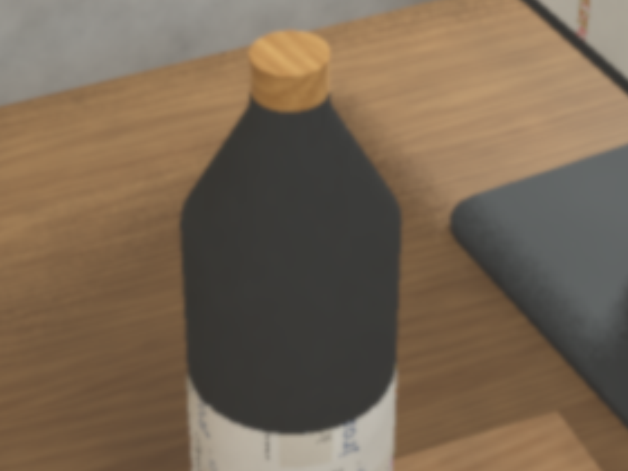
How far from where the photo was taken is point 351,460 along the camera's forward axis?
0.832 m

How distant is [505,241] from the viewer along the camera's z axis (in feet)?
3.735

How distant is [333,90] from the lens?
4.161ft

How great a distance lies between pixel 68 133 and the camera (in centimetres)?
123.3

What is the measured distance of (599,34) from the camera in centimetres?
110.1

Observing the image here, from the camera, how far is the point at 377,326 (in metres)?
0.797

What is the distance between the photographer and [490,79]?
4.192 feet
